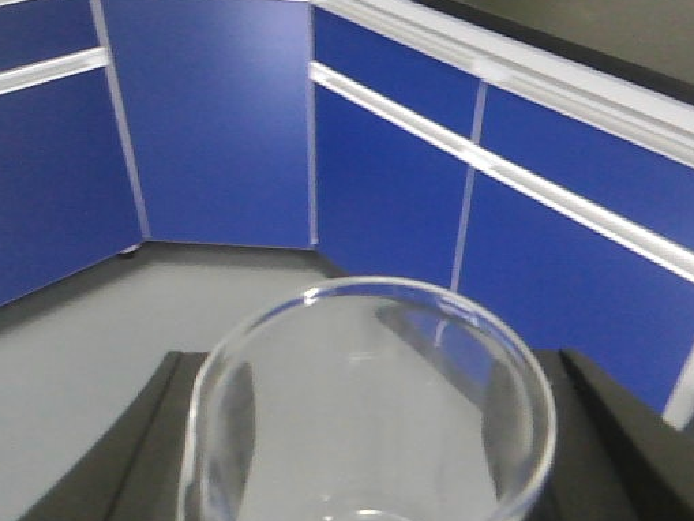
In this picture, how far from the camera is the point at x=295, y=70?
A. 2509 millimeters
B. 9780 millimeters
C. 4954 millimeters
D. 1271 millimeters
D.
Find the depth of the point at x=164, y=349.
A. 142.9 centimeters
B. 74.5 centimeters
A.
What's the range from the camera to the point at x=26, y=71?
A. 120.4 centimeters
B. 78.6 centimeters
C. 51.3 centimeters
A.
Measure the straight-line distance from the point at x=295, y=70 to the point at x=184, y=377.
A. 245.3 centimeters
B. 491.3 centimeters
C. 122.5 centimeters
C.
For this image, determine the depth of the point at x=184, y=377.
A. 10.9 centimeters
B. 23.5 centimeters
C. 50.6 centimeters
A.
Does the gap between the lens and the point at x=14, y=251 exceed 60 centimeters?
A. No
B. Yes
B.
